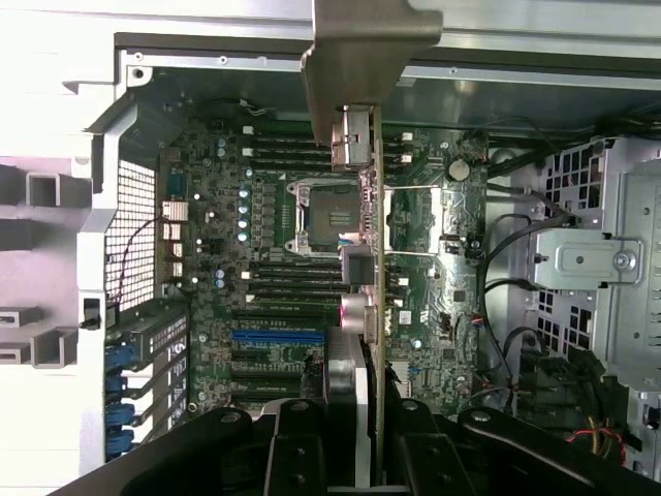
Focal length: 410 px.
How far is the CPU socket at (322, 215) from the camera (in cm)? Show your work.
Physical span: about 7.4 cm
Edges: (321, 256), (324, 178)
Span in the image = sqrt((324 - 321)^2 + (256 - 178)^2) = 78 px
Distance = focal length * physical span / span in the image = 410 * 7.4 / 78 = 38.9 cm
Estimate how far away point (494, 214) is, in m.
0.40
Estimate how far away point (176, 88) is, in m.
0.29
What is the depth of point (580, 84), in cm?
24.4
